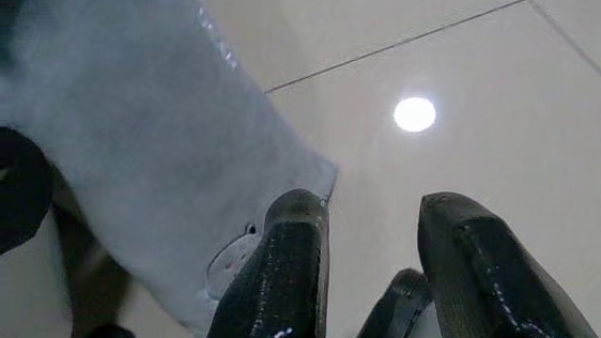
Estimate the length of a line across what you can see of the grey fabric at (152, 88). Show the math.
Real span ≈ 16.6 cm
Edge pixels: (58, 168), (216, 34)
Span in pixels = √((216 - 58)² + (168 - 34)²) = 207 px
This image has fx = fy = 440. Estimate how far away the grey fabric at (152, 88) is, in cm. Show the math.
Distance from the camera = focal length · real span / span in pixels = 440 · 16.6 / 207 = 35.3 cm
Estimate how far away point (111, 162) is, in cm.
31.0
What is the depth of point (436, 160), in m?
0.601
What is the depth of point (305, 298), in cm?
6.2
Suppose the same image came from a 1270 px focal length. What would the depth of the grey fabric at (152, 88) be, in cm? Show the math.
Distance from the camera = focal length · real span / span in pixels = 1270 · 16.6 / 207 = 101.8 cm
